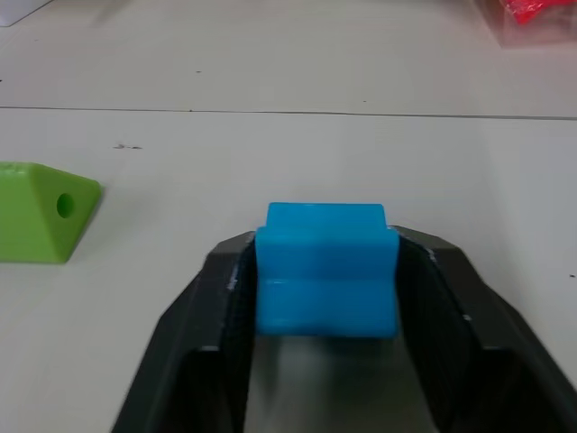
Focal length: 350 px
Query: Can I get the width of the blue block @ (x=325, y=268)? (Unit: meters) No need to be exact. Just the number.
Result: 0.03
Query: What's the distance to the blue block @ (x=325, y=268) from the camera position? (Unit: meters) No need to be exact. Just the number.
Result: 0.08
